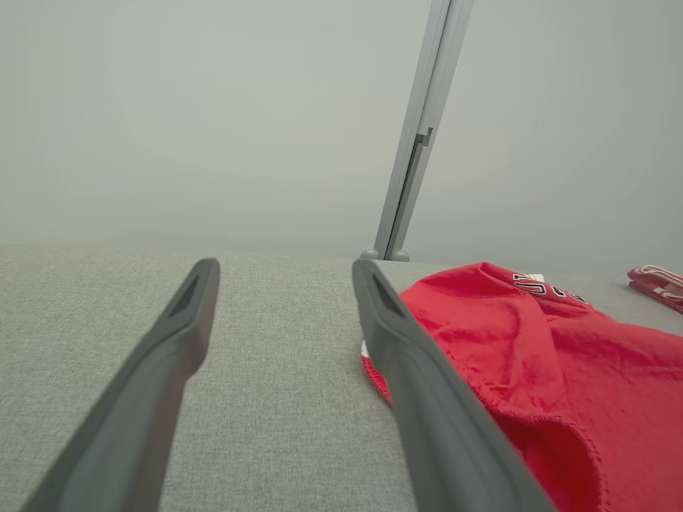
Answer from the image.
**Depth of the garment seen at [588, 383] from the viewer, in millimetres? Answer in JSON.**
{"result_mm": 273}

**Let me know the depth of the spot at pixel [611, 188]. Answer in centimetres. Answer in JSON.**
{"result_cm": 80.9}

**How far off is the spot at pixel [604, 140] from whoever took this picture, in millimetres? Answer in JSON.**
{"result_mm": 751}

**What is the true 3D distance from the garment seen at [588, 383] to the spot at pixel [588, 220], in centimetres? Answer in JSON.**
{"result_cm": 70.0}

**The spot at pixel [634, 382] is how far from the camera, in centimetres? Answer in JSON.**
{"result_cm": 27.6}

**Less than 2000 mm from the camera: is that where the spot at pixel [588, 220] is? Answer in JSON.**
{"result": true}

